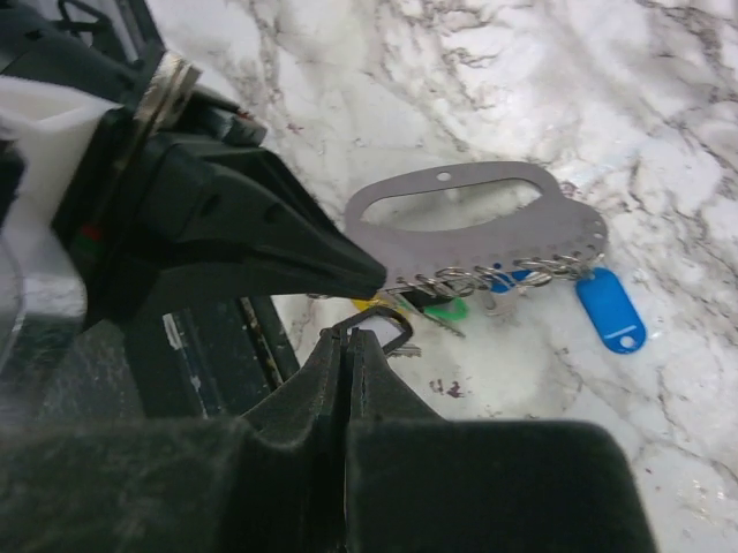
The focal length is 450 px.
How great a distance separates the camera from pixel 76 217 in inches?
4.39

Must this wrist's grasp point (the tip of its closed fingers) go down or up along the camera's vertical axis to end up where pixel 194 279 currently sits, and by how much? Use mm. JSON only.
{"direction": "up", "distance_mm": 20}

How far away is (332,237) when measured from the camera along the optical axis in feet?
0.66

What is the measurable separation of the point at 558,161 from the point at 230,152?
0.645 feet

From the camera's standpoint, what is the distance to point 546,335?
0.26m

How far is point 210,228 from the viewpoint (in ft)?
0.41

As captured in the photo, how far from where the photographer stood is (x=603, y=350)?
24.4cm

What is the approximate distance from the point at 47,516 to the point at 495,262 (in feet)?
0.71

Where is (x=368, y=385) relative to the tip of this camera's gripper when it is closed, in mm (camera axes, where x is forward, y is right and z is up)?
(-57, 5, -2)

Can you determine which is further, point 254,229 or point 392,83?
point 392,83

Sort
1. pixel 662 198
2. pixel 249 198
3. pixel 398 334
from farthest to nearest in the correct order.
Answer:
pixel 662 198 > pixel 398 334 > pixel 249 198

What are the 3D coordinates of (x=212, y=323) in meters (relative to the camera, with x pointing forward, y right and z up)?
(0.358, -0.127, -0.034)

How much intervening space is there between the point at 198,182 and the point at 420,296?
146mm

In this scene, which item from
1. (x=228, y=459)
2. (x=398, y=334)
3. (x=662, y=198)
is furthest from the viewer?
(x=662, y=198)

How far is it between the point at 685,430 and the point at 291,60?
352 mm

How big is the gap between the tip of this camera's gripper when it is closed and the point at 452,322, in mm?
141

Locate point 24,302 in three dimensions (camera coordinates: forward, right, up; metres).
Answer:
(0.065, -0.051, -0.003)

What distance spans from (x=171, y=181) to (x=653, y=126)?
0.25m

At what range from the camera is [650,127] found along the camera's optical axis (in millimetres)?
243

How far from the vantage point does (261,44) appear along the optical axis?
360 millimetres

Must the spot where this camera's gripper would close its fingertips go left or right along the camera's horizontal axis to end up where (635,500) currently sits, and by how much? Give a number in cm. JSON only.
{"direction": "right", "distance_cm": 2.3}

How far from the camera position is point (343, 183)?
319mm

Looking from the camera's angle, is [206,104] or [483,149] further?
[483,149]

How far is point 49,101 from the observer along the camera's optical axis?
96 mm

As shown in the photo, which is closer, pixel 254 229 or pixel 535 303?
pixel 254 229

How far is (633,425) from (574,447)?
24.8 cm

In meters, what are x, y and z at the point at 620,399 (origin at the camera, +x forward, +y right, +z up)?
(0.239, 0.132, -0.064)
